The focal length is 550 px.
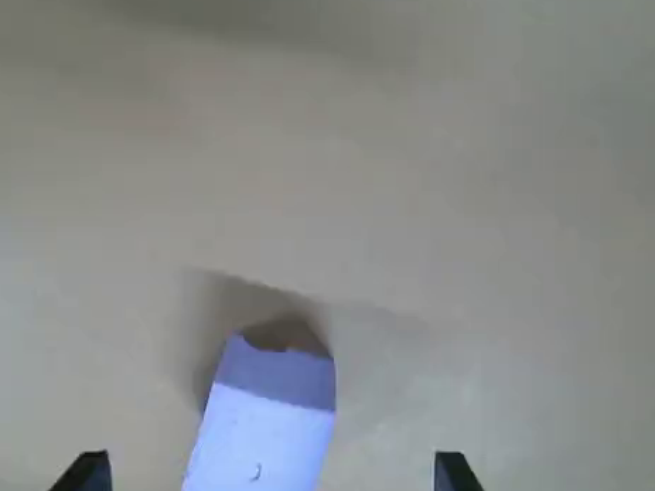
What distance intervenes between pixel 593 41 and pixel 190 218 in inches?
8.47

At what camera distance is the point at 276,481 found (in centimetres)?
23.0

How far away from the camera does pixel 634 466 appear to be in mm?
318

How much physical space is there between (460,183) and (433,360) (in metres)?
0.10

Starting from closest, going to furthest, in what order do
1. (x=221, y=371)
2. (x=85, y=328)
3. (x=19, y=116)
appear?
(x=221, y=371), (x=19, y=116), (x=85, y=328)

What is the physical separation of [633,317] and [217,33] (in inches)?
10.30

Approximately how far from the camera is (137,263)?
28.5 centimetres

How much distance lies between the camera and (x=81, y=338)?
29.3 cm

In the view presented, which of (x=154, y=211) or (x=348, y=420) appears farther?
(x=348, y=420)

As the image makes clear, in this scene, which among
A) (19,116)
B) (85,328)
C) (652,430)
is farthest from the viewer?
(652,430)

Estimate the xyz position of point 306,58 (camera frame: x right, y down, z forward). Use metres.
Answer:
(-0.011, -0.090, 0.266)

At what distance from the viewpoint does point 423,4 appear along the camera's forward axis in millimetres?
263

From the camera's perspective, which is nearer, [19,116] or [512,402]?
[19,116]

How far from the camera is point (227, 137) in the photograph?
0.897ft

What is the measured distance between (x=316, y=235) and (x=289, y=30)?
0.330ft

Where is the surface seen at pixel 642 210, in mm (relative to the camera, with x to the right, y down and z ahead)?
(162, -18, 287)

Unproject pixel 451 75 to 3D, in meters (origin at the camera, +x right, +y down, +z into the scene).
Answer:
(0.060, -0.082, 0.270)

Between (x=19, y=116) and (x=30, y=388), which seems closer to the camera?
(x=19, y=116)

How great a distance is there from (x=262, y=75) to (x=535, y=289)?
179 millimetres

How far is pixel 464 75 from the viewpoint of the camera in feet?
0.89

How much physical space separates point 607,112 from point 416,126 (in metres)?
0.09

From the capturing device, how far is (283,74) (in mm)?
268

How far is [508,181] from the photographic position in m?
0.28
